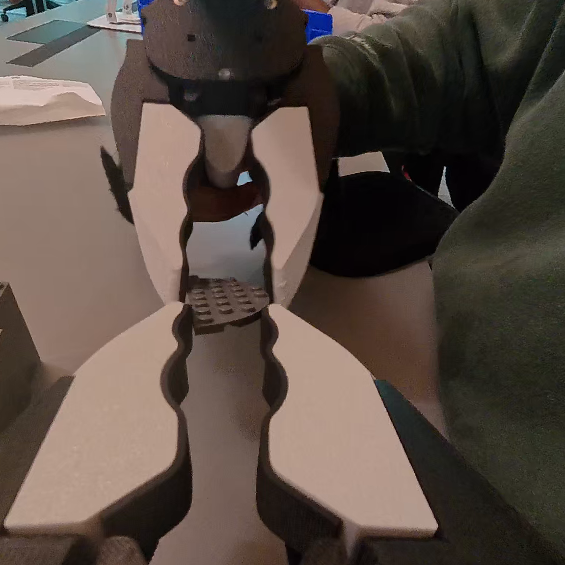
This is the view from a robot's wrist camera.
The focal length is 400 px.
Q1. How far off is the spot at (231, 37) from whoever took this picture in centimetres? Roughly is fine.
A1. ~19 centimeters

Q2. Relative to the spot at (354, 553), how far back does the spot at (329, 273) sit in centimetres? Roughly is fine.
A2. ~28 centimeters

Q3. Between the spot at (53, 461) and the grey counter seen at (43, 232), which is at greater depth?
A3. The grey counter seen at (43, 232)

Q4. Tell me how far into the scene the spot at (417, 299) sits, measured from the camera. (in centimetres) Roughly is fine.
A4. ~33 centimeters

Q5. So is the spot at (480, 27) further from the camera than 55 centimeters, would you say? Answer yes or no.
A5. No

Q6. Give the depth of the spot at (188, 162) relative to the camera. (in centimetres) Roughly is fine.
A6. ~17 centimeters

